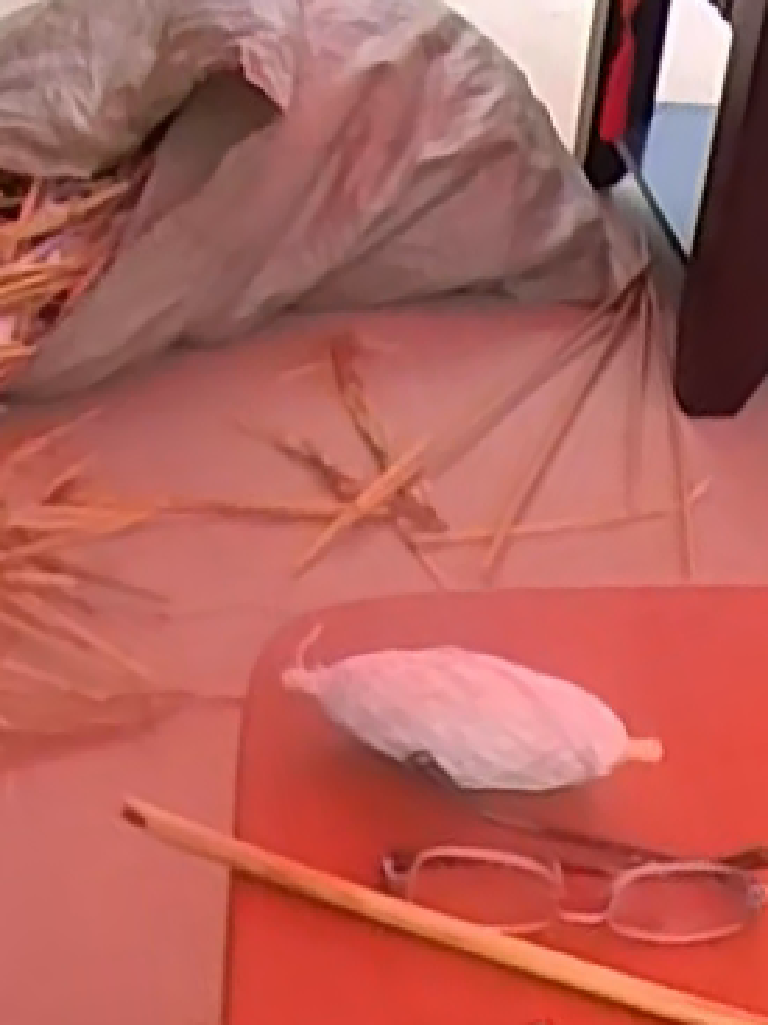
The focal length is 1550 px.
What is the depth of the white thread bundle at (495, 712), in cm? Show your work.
Edges: (299, 652), (623, 766)
Physical size ≈ 12.5 cm
Size in pixels = √((623 - 299)² + (766 - 652)²) = 343 px
Depth = focal length · physical size / size in pixels = 1550 · 12.5 / 343 = 56.5 cm
